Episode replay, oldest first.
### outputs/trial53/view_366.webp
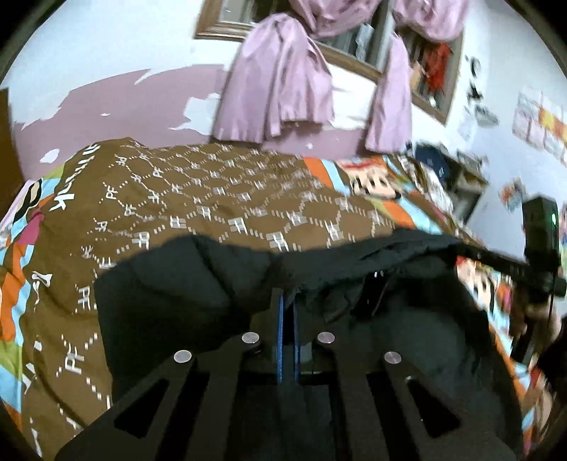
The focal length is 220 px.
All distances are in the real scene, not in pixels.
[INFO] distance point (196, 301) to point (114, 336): 8.0 cm
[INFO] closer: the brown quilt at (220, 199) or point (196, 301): point (196, 301)
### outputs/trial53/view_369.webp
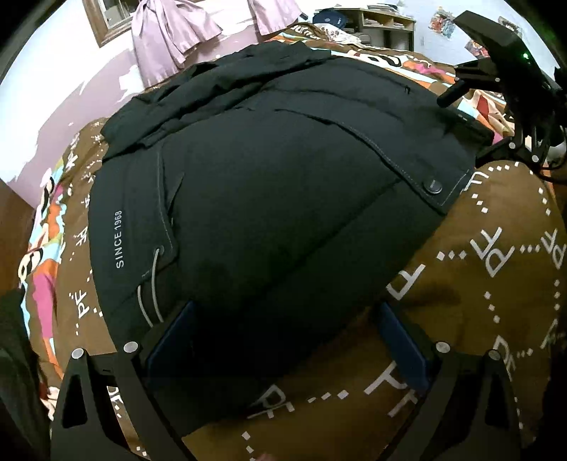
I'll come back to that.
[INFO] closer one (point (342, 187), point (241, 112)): point (342, 187)
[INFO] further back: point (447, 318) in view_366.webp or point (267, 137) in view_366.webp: point (267, 137) in view_366.webp
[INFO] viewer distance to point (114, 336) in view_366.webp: 11.7 cm
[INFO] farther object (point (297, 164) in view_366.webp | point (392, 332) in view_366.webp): point (297, 164) in view_366.webp
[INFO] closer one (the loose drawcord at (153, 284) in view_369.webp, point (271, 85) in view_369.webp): the loose drawcord at (153, 284) in view_369.webp
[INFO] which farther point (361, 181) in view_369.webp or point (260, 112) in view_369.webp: point (260, 112) in view_369.webp
